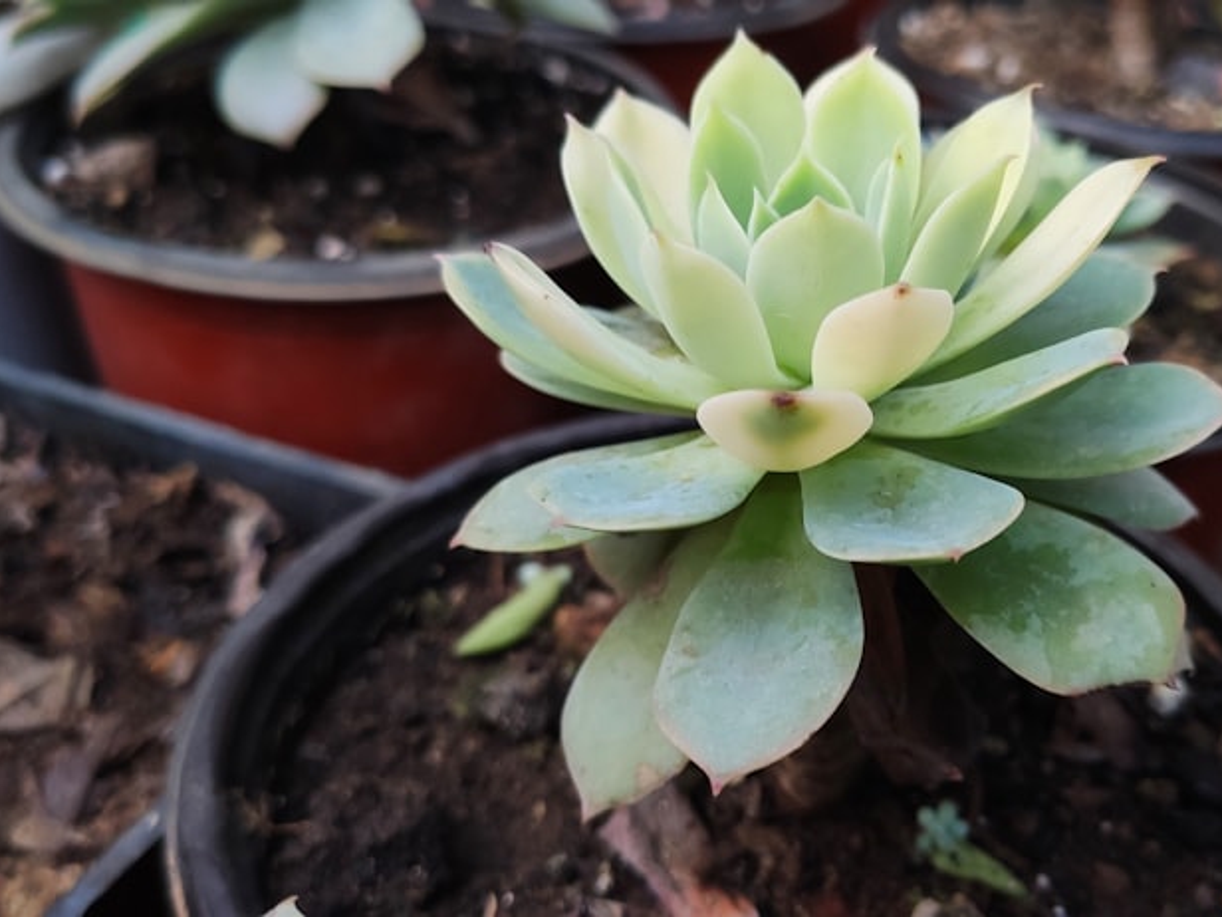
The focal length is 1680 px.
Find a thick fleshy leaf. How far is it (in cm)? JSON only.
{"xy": [1096, 427], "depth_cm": 19.5}
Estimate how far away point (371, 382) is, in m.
0.307
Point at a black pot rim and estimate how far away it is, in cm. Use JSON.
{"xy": [266, 272], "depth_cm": 28.9}
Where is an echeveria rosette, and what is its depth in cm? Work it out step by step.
Pixel: (836, 411)
Opposite edges: (461, 542), (1151, 161)
Span in the image = sqrt((1151 - 461)^2 + (542 - 161)^2) = 788 px
Physical span: about 8.9 cm
Distance = focal length * physical span / span in the image = 1680 * 8.9 / 788 = 19.0 cm
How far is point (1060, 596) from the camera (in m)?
0.188
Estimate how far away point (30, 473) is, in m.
0.295
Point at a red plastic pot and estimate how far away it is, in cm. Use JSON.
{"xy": [294, 324], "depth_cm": 29.8}
